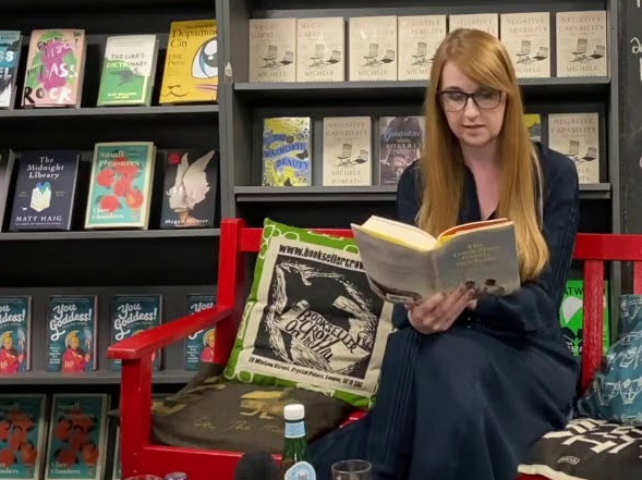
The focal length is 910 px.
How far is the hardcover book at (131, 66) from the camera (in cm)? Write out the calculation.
Opposite edges: (127, 35), (127, 106)
Physical span ≈ 23.3 cm
Span in the image = 106 - 35 = 71 px
Distance = focal length · physical span / span in the image = 910 · 23.3 / 71 = 298.6 cm
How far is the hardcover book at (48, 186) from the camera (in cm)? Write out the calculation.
Opposite edges: (44, 151), (44, 231)
Physical span ≈ 26.4 cm
Span in the image = 231 - 151 = 80 px
Distance = focal length · physical span / span in the image = 910 · 26.4 / 80 = 300.3 cm
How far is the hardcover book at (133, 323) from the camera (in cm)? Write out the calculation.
Opposite edges: (118, 295), (118, 369)
Physical span ≈ 24.9 cm
Span in the image = 369 - 295 = 74 px
Distance = focal length · physical span / span in the image = 910 · 24.9 / 74 = 306.2 cm
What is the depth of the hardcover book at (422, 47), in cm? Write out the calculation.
Opposite edges: (421, 15), (421, 80)
Physical span ≈ 21.1 cm
Span in the image = 80 - 15 = 65 px
Distance = focal length · physical span / span in the image = 910 · 21.1 / 65 = 295.4 cm
